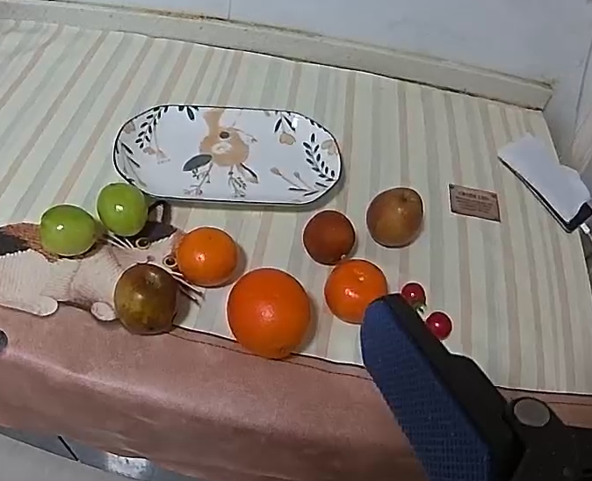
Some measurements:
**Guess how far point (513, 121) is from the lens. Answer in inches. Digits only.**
32.1

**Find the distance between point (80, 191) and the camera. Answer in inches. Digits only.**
23.8

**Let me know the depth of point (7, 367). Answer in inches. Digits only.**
19.0

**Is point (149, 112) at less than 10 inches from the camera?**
No

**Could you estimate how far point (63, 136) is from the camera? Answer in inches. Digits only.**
25.6

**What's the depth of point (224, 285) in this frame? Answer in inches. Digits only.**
22.4

